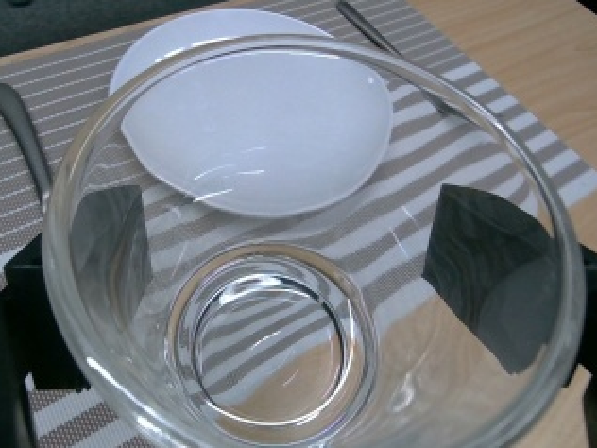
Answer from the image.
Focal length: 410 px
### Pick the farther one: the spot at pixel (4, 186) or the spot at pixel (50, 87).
The spot at pixel (50, 87)

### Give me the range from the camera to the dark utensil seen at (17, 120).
25.8 centimeters

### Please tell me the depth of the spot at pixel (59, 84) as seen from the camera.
28.6 centimeters

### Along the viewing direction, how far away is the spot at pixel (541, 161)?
34.5 centimeters

